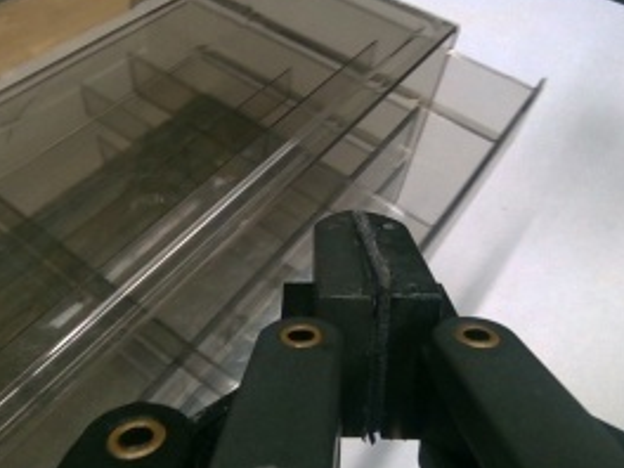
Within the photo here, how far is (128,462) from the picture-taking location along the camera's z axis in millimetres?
54

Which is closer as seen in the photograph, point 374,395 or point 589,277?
point 374,395

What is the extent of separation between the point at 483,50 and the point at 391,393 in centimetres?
35.0

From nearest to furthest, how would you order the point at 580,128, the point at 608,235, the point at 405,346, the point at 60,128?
the point at 405,346 < the point at 60,128 < the point at 608,235 < the point at 580,128

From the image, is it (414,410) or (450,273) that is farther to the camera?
(450,273)

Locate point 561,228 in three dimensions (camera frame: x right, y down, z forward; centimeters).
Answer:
(13.6, -0.3, 28.1)

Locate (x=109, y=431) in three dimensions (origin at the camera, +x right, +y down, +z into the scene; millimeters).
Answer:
(-24, 23, 59)

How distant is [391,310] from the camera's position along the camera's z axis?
0.267 ft

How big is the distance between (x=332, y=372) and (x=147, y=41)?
228mm

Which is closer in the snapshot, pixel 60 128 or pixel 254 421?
pixel 254 421

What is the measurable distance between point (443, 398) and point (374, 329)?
0.052 feet

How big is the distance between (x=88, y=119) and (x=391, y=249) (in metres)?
0.19

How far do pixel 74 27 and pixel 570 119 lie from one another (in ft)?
1.15

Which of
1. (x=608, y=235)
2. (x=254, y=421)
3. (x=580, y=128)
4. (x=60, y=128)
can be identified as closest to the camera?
(x=254, y=421)

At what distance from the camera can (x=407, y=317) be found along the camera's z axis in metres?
0.08

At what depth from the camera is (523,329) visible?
240mm

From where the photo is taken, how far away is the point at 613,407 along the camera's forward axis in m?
0.22

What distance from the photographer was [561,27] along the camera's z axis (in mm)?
407

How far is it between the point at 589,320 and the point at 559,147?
0.12m

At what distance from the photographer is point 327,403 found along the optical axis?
2.41 inches

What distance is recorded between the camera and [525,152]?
12.40 inches

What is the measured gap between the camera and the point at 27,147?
219 millimetres

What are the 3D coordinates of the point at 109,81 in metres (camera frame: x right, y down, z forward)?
(-0.094, -0.071, 0.238)
